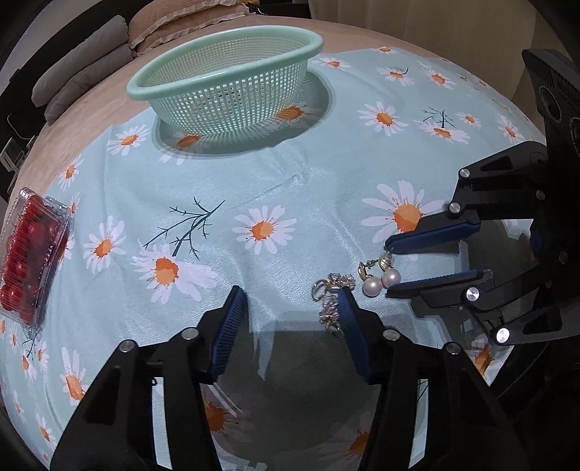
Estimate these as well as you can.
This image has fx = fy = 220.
Looking at this photo, is the spot at pixel (x=118, y=237) farther from the camera than the spot at pixel (x=203, y=312)? Yes.
Between the spot at pixel (x=341, y=312) and the spot at pixel (x=430, y=248), how far is it? Best guess: 3.0 in.
Determine whether the spot at pixel (x=341, y=312) is positioned at a distance of less than 2 in from the camera. No.
